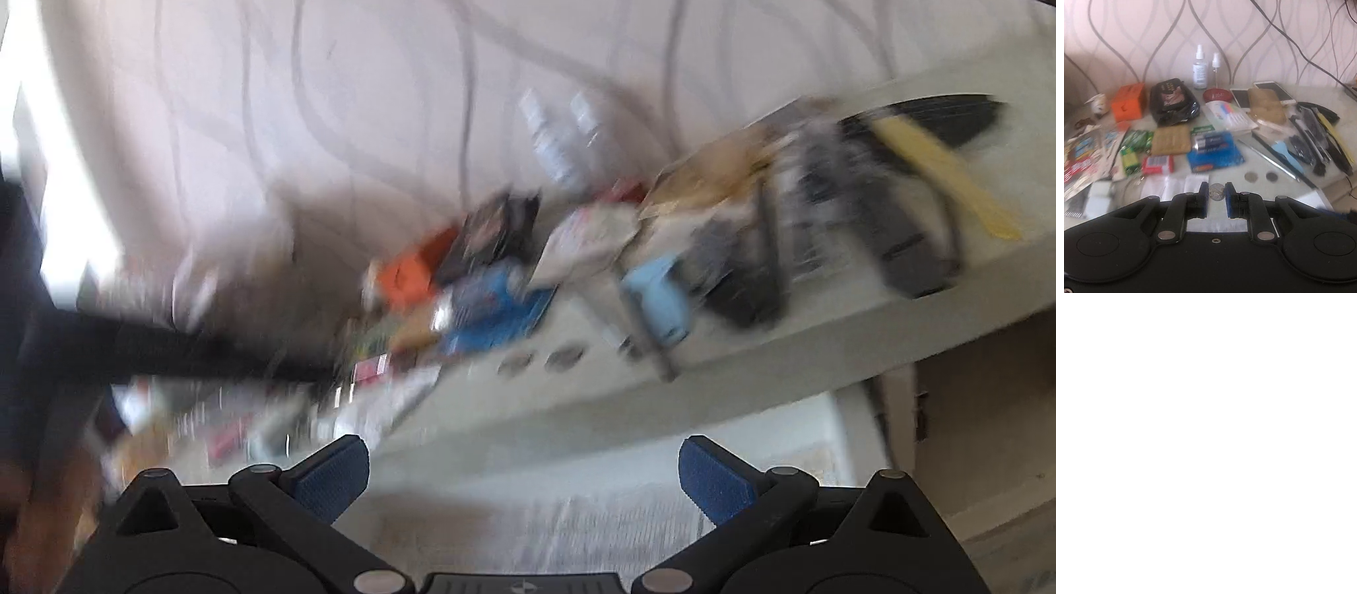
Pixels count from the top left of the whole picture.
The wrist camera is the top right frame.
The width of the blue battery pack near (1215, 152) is 80 mm.
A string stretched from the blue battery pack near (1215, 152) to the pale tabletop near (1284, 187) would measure 119 mm.
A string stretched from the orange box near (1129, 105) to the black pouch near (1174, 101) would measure 101 mm.
